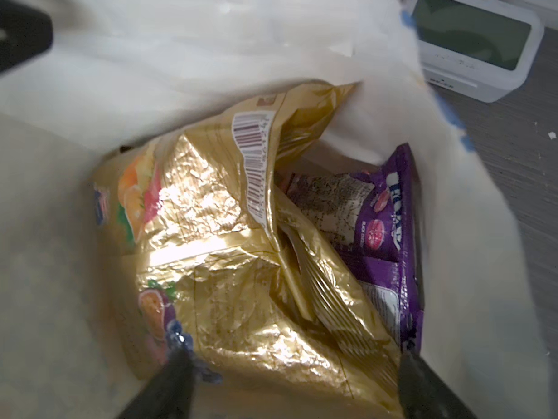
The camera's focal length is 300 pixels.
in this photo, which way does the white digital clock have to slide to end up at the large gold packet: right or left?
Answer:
left
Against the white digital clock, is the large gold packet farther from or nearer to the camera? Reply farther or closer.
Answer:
closer
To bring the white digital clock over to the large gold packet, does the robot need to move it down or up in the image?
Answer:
down
